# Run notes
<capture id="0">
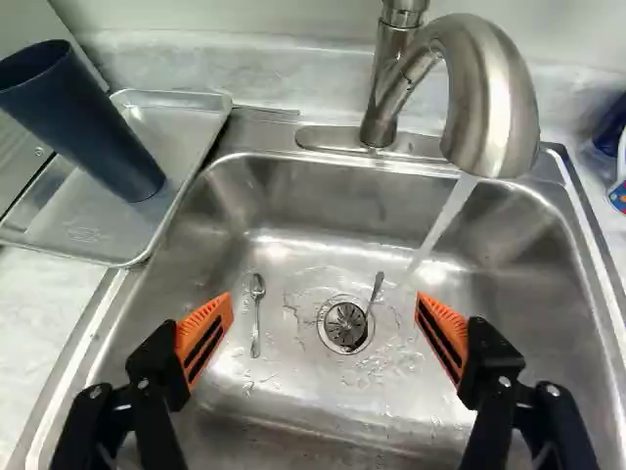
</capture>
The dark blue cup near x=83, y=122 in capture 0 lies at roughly 8.9 in from the camera.
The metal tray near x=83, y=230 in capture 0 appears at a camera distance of 11.9 in.
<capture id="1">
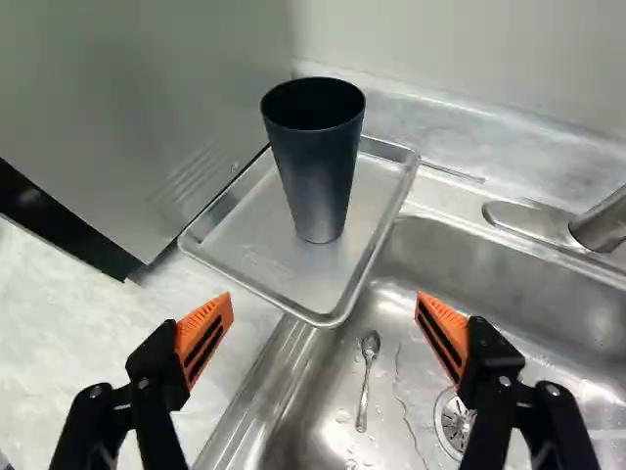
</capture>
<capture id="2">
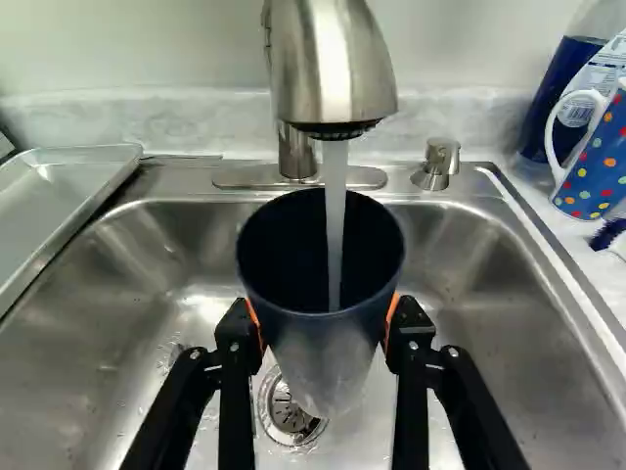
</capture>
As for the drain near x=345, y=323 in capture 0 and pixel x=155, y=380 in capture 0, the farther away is the drain near x=345, y=323 in capture 0.
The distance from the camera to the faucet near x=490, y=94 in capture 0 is 4.8 in.
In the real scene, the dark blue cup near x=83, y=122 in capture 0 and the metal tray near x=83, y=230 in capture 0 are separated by 5.9 in, point to point.
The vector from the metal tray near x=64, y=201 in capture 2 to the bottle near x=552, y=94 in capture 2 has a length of 25.3 in.
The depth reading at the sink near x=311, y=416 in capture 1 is 14.8 in.
